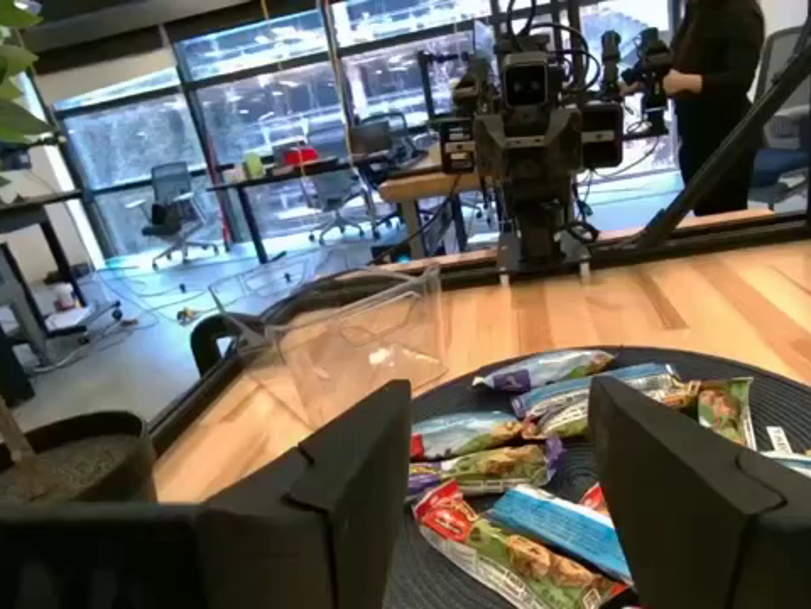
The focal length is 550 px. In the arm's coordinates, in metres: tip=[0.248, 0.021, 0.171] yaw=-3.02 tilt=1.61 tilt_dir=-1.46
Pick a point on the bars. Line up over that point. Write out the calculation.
Bars: at (534, 493)
Where the gripper would land: below the image
Gap right in the image ≈ 0.010 m
Gap up in the image ≈ 0.174 m
Image right, in the arm's axes = (cos(yaw), sin(yaw)) = (cos(-3.02), sin(-3.02)) = (-0.993, -0.121)
Image up, in the arm's axes = (-sin(yaw), cos(yaw)) = (0.121, -0.993)
Move = gap right × image right + gap up × image up = 0.010 × (-0.993, -0.121) + 0.174 × (0.121, -0.993) = (0.011, -0.174) m
Target = tip + move = (0.248, 0.021) + (0.011, -0.174) = (0.259, -0.153) m
Length of the move = √(0.011² + (-0.174)²) = 0.174 m
Lined up to begin with (within 0.02 m)? 0.174 ≥ 0.02, so no
